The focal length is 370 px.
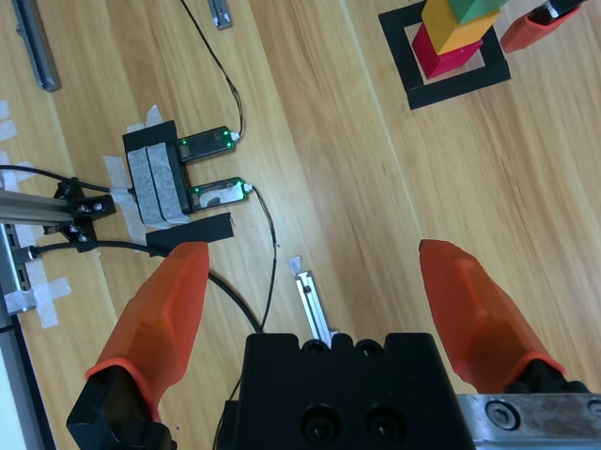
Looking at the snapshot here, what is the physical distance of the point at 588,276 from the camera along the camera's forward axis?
0.351 meters

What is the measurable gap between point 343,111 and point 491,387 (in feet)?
1.024

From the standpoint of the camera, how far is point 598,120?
0.352 m

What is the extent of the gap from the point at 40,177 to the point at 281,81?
26.7cm

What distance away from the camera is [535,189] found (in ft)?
1.163

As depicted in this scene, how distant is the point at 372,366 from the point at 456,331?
0.164ft

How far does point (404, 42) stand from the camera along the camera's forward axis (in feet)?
1.192

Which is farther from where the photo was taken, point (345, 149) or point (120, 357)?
point (345, 149)

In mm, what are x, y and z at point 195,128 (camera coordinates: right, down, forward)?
(-106, -105, 371)

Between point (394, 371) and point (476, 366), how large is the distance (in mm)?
43

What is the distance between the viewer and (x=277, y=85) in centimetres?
36.8

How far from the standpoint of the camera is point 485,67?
359mm

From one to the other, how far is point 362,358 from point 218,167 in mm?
320

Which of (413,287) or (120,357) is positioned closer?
(120,357)

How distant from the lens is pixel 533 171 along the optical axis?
355 mm

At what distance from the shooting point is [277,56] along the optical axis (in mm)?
369

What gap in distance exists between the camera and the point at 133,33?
376mm

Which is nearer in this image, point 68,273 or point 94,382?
point 94,382

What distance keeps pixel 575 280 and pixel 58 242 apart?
51.6cm

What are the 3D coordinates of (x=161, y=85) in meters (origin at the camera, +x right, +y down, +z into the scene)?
(-0.141, -0.150, 0.374)

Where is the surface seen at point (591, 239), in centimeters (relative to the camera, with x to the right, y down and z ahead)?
(28.1, 0.6, 35.1)
